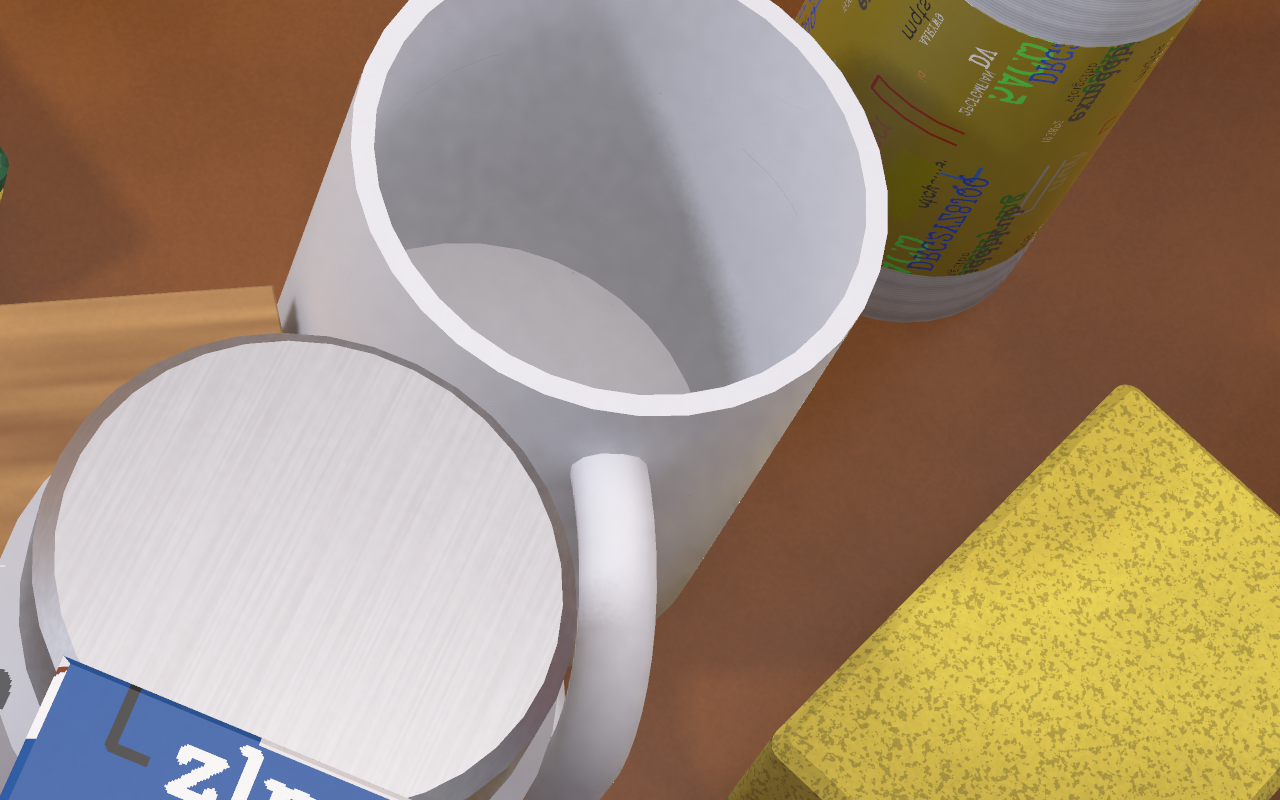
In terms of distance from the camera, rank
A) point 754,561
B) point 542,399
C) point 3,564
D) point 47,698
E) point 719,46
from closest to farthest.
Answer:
point 47,698, point 3,564, point 542,399, point 719,46, point 754,561

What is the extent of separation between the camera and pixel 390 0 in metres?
0.602

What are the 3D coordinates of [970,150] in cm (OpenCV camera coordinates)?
(4.8, -3.6, 55.4)

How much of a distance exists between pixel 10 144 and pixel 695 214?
104mm

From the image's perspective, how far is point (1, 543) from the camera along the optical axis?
492 millimetres

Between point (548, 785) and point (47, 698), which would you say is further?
point (548, 785)

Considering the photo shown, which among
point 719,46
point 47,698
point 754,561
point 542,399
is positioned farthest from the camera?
point 754,561

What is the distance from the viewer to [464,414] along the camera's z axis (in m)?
0.407

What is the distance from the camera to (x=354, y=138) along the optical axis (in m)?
0.490

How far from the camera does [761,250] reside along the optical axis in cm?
54.4

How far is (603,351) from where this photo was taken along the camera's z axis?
57.7 cm

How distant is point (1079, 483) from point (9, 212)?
0.531ft

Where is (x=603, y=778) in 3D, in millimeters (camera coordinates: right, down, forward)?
(-5, 49, 493)

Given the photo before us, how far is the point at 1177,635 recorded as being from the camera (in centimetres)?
54.7

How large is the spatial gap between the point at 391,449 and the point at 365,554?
0.042 ft

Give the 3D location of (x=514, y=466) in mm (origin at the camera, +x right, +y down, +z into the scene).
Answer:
(-13, 7, 405)

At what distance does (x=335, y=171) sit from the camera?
50.1cm

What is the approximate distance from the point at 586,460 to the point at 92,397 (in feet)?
0.219

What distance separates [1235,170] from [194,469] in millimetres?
278

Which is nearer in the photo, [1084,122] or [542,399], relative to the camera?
[542,399]

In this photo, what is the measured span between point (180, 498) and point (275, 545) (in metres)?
0.011

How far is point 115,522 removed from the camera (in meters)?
0.390
